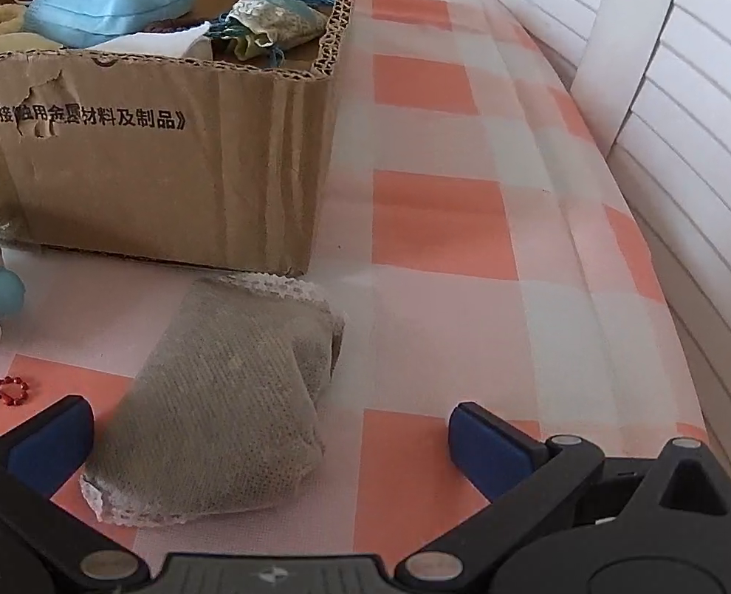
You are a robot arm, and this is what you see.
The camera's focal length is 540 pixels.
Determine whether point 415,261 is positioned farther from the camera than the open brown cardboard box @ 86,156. Yes
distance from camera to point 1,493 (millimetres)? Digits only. 61
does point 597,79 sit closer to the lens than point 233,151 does No
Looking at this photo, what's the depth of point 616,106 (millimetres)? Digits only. 307
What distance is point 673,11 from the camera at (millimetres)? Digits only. 246
